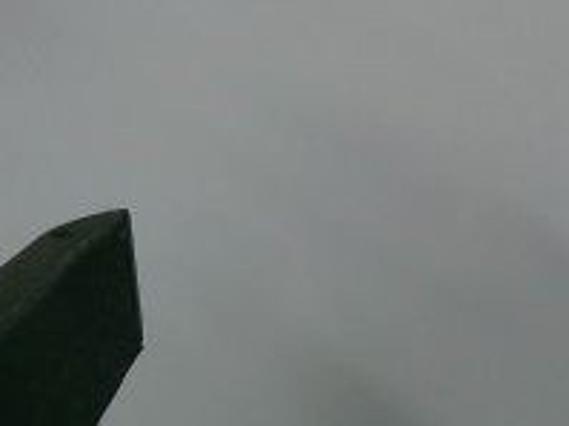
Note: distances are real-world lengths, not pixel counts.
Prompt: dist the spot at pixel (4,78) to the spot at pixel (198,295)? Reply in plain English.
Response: Somewhere around 9.2 centimetres.

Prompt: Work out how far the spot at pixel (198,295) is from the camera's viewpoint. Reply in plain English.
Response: It's roughly 15.6 centimetres from the lens.

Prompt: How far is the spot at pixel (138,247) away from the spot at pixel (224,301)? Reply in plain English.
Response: I'd say 2.7 centimetres.

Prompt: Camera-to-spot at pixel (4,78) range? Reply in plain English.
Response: I'd say 19.0 centimetres.

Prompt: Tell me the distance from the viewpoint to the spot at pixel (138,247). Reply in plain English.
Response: 16.3 centimetres or so.

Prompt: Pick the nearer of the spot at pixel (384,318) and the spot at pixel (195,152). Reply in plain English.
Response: The spot at pixel (384,318) is in front.

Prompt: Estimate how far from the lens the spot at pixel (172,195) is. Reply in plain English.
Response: Approximately 17.2 centimetres.

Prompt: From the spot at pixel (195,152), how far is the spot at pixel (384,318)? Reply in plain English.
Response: approx 7.1 centimetres

